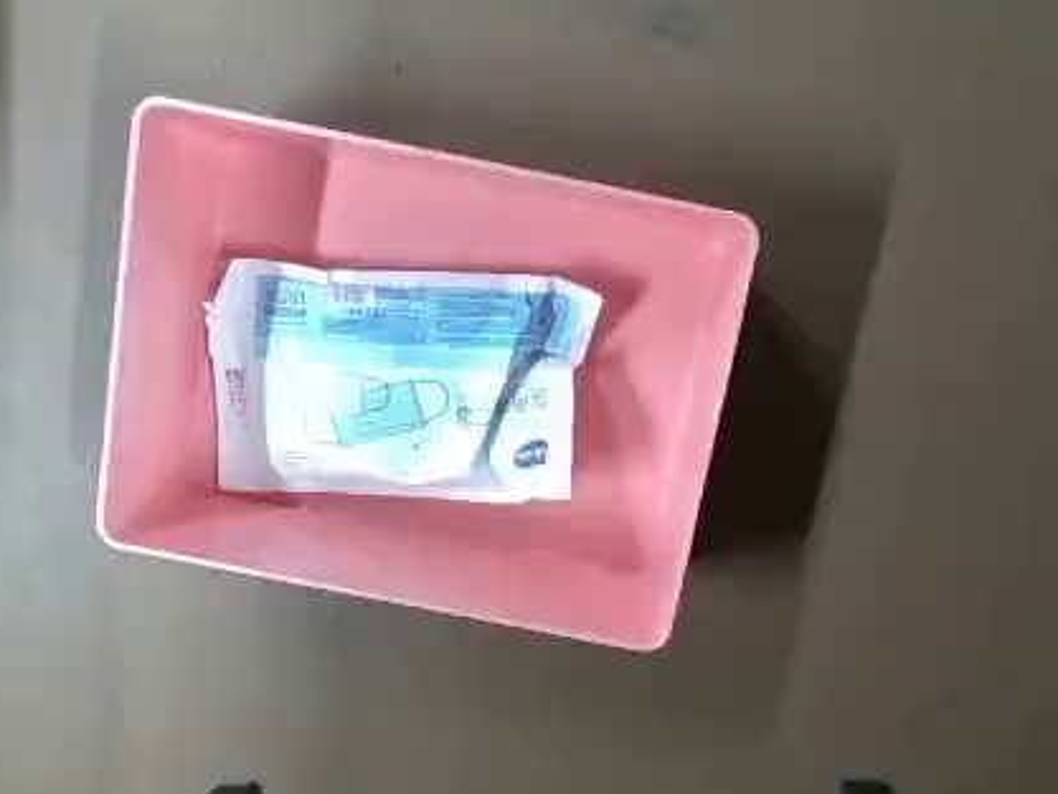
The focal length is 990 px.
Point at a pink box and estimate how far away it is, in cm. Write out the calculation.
Location: (224, 183)
Endpoints: (363, 594), (450, 156)
Size in pixels = √((450 - 363)² + (594 - 156)²) = 447 px
Physical size ≈ 26.2 cm
Distance from the camera = focal length · physical size / size in pixels = 990 · 26.2 / 447 = 58.0 cm
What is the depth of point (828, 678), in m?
0.656
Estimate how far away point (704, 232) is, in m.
0.582
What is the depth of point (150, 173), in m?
0.507
